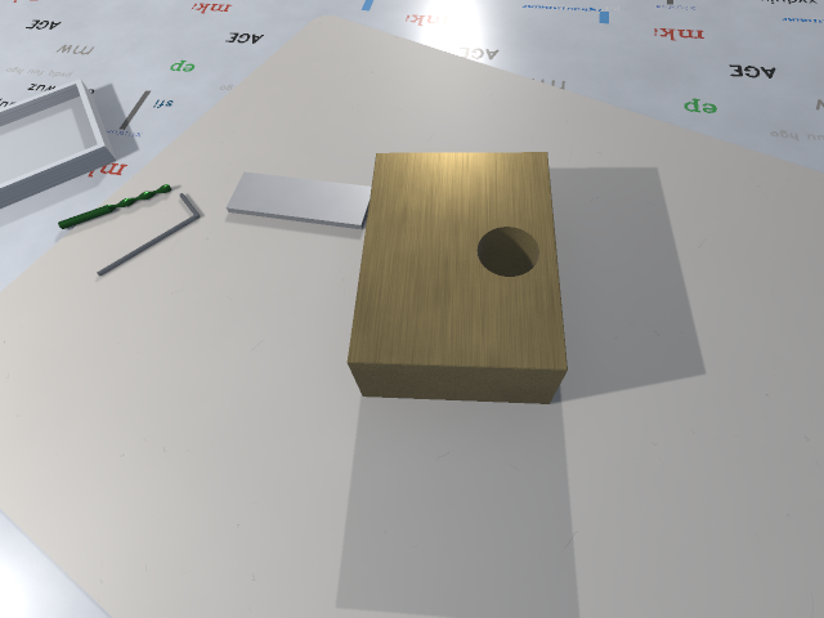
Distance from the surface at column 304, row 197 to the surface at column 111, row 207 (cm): 14.2 cm
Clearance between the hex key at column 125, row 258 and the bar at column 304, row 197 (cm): 2.0 cm
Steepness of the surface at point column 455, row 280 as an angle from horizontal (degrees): 0 deg
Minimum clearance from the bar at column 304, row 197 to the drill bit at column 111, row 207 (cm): 5.1 cm
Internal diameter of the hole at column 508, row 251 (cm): 3.2 cm
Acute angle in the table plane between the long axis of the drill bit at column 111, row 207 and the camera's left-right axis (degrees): 24 deg
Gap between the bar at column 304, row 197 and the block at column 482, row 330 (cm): 1.1 cm
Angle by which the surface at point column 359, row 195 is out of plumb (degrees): 90 deg
